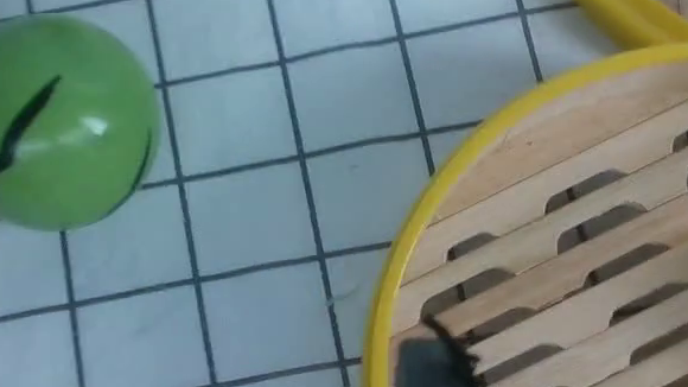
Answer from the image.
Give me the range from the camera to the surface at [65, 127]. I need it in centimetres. 33.1 centimetres
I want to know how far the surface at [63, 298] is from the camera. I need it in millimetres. 387 millimetres
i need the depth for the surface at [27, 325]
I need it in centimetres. 38.4 centimetres
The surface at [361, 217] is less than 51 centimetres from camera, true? yes
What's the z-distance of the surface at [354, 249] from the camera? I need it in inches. 15.4 inches
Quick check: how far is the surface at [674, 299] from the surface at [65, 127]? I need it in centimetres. 20.0 centimetres
